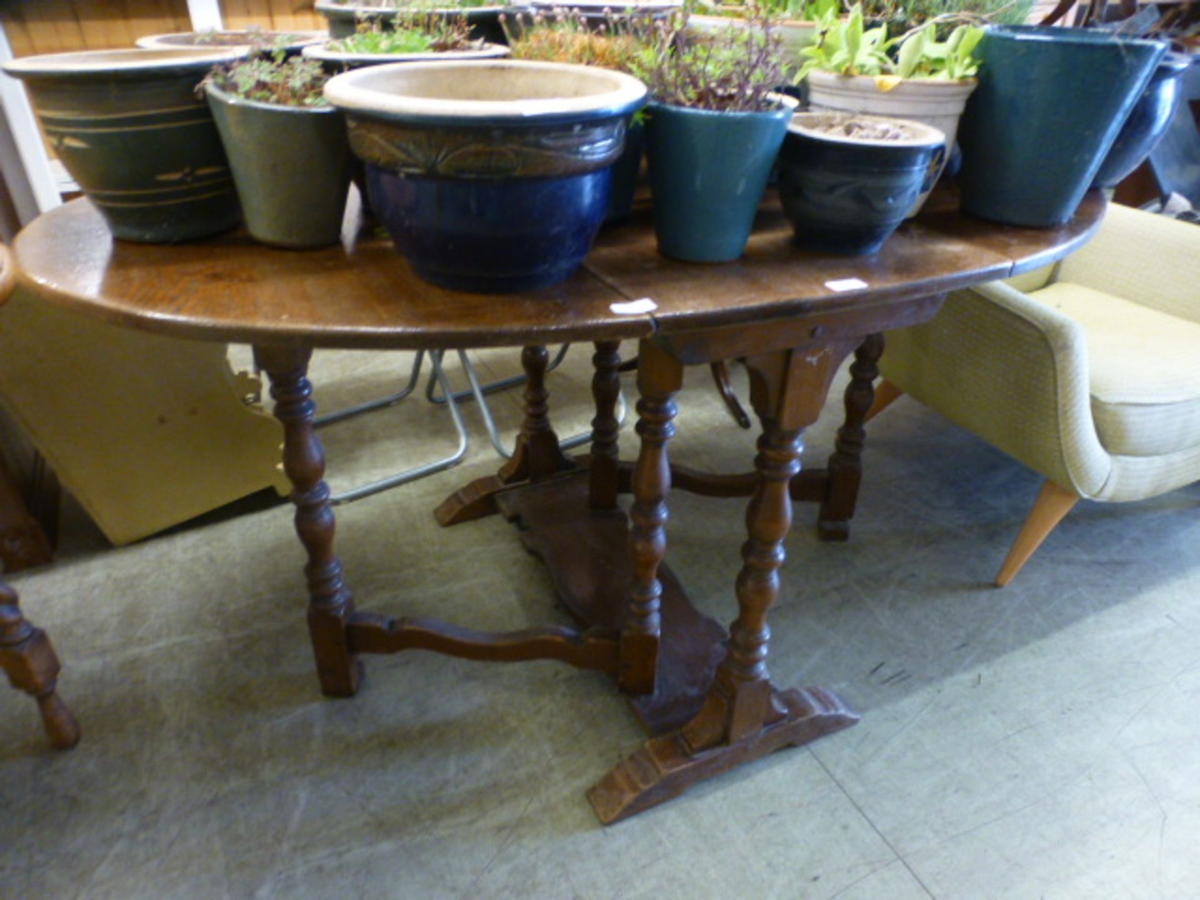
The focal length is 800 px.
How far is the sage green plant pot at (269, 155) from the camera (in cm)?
85.4
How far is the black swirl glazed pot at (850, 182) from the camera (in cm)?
90.7
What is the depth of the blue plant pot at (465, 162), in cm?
75.2
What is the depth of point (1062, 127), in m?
1.009
